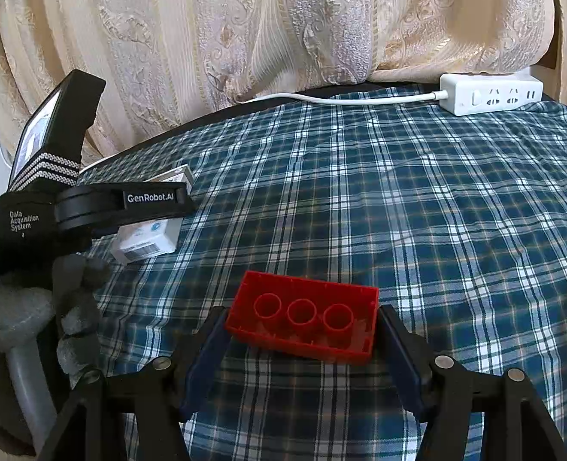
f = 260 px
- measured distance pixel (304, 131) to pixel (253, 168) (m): 0.07
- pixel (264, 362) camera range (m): 0.12
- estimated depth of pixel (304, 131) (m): 0.27
